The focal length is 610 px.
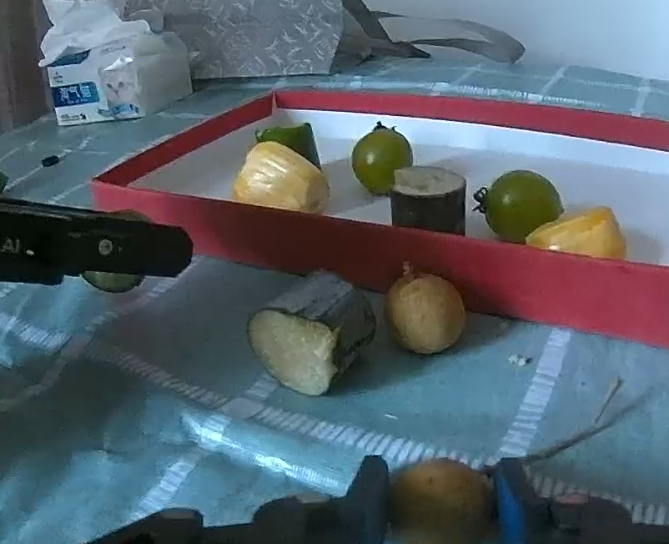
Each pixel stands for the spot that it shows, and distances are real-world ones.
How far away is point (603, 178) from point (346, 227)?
18.3 cm

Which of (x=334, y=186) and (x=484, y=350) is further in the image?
(x=334, y=186)

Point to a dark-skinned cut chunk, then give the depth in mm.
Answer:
(314,334), 194 mm

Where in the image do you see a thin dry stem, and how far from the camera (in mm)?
(595, 427), 179 mm

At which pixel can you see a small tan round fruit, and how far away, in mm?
[439, 517], 119 mm

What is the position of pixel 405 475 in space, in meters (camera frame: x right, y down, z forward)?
(0.014, 0.043, 0.127)

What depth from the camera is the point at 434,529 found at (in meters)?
0.12

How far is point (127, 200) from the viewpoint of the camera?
1.042 feet

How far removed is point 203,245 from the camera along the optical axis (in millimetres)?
305

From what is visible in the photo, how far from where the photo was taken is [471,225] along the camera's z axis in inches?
12.05

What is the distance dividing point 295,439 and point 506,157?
0.847 ft

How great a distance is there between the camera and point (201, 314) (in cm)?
26.3

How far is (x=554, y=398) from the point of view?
19.3cm

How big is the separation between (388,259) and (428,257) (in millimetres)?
18

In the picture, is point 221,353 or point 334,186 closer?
point 221,353

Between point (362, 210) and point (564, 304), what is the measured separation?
0.14 meters

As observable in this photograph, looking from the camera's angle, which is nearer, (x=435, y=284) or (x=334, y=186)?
(x=435, y=284)

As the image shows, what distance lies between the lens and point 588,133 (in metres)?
0.36

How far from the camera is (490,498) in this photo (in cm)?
12.3

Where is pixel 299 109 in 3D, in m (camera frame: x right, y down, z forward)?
(-0.028, -0.122, 0.461)
